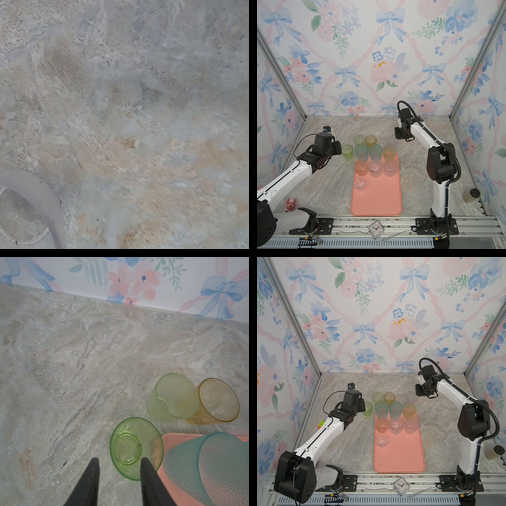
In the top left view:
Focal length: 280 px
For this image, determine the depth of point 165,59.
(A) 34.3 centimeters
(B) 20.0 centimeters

B

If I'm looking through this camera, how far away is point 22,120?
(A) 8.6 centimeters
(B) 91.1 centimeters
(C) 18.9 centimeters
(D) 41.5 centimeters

C

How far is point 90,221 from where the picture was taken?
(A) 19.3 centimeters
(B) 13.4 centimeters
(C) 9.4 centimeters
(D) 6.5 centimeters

A

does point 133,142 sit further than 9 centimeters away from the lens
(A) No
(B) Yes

B

